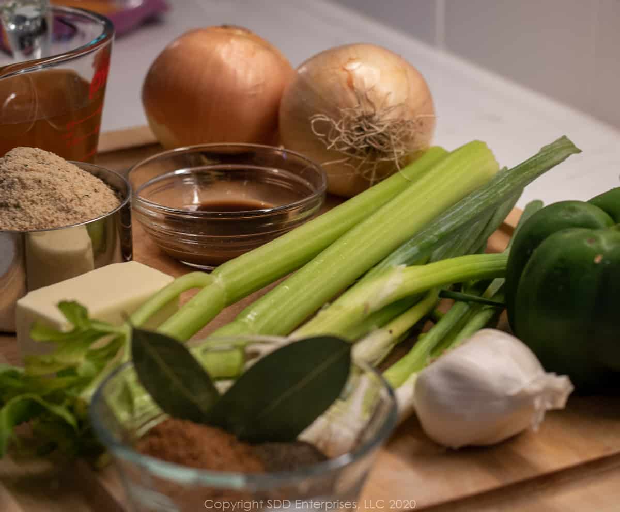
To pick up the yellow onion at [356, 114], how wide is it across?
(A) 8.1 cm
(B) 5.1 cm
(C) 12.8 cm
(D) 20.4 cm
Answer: A
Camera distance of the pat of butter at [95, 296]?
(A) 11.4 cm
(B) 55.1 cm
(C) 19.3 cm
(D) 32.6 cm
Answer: B
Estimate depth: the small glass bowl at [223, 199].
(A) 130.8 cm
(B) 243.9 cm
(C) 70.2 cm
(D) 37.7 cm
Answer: C
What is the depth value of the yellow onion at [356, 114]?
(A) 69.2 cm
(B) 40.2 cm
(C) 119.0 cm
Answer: A
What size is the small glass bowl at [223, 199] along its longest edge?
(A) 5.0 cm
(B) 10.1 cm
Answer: B
